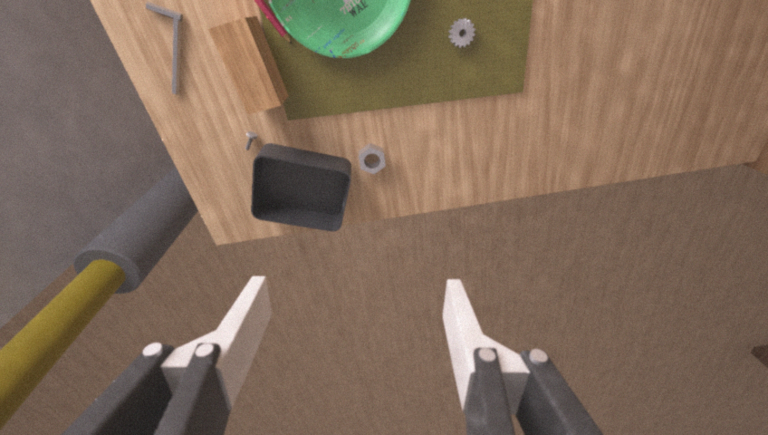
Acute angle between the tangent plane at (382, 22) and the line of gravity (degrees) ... 60°
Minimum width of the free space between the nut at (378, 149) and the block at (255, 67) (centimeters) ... 10.7 centimetres
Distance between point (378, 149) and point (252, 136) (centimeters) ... 15.5 centimetres
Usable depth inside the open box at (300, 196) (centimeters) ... 4.0 centimetres
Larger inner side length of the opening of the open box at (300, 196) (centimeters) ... 11.3 centimetres
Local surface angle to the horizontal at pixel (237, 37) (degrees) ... 0°
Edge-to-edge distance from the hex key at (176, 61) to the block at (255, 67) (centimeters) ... 4.1 centimetres
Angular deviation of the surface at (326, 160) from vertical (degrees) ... 0°
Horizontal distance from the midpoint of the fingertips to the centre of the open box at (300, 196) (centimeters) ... 13.1 centimetres
